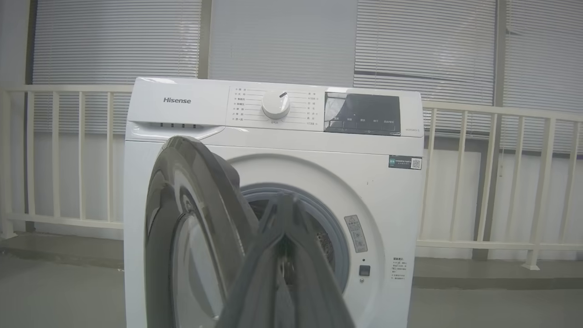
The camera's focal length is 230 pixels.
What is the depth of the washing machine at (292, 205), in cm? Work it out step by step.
Actual span ≈ 58.8 cm
Edges: (123, 202), (420, 208)
Apparent span = √((420 - 123)² + (208 - 202)²) = 297 px
Distance from the camera = focal length · actual span / apparent span = 230 · 58.8 / 297 = 45.5 cm
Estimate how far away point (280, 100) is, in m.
0.436
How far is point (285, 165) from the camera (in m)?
0.448
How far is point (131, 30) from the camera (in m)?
1.238
